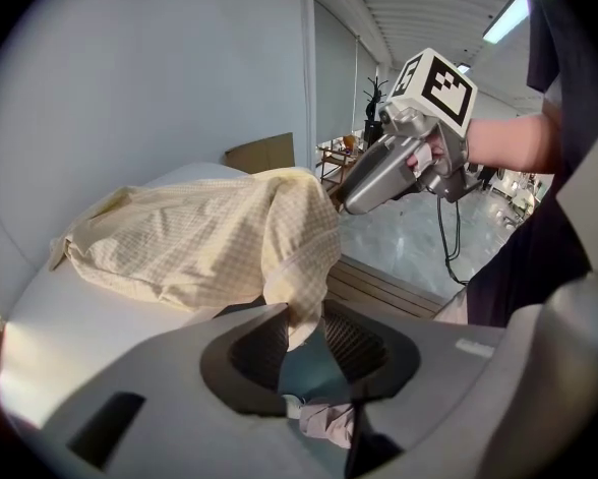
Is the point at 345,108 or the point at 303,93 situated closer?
the point at 303,93

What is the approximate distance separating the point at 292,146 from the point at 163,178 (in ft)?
3.302

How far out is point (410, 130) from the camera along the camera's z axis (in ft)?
0.367

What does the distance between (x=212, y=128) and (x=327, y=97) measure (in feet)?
5.476

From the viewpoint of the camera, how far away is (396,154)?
4.86 inches

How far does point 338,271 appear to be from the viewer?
1.257 metres

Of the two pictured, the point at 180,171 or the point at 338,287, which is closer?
the point at 180,171

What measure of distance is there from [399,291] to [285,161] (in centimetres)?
139.3

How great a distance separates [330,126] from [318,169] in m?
0.784

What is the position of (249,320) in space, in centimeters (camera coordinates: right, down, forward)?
(-2.9, 4.8, 8.3)

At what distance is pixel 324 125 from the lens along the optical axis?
1.663 metres

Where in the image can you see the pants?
(205,240)

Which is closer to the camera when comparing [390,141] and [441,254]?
[390,141]

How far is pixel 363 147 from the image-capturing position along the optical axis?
2226mm

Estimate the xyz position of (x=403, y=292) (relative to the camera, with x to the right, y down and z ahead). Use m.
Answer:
(0.837, 0.439, 1.078)

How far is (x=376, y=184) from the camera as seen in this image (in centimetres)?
13.9

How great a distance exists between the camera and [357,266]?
1281 mm

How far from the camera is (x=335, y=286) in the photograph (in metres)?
1.161
